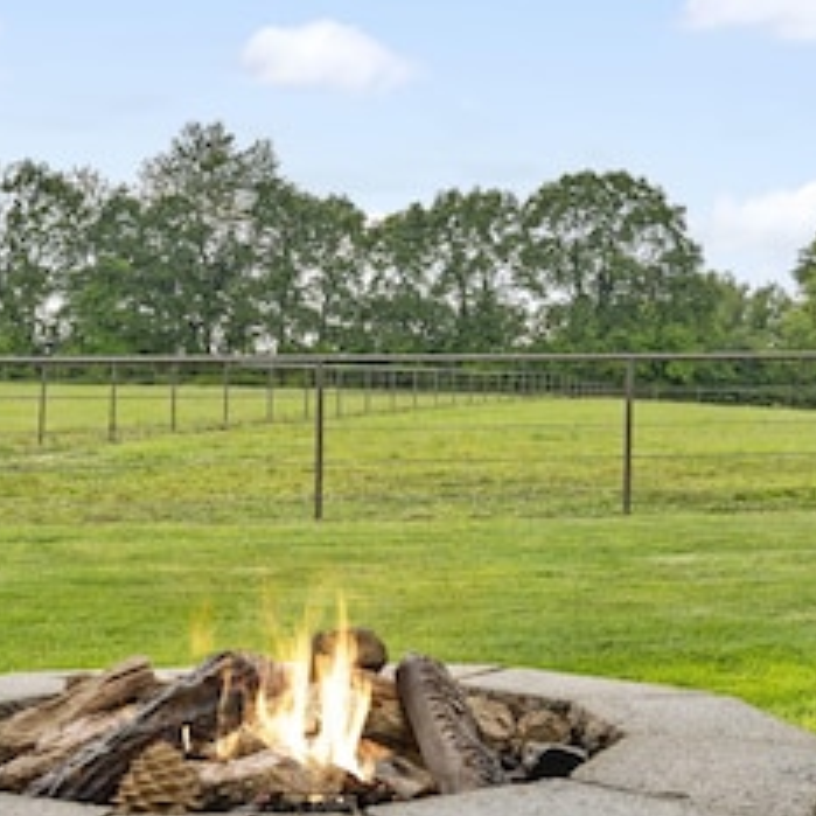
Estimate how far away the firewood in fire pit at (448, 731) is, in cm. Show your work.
Endpoints: (405, 655), (477, 789)
Real span ~ 22.2 cm
Apparent span = sqrt((477 - 405)**2 + (789 - 655)**2) = 152 px
Focal length ~ 1540 px
Distance from the camera = focal length * real span / apparent span = 1540 * 22.2 / 152 = 224.9 cm
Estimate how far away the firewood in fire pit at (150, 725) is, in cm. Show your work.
Endpoints: (38, 797), (255, 664)
Real span ~ 35.9 cm
Apparent span = sqrt((255 - 38)**2 + (797 - 664)**2) = 255 px
Distance from the camera = focal length * real span / apparent span = 1540 * 35.9 / 255 = 216.8 cm
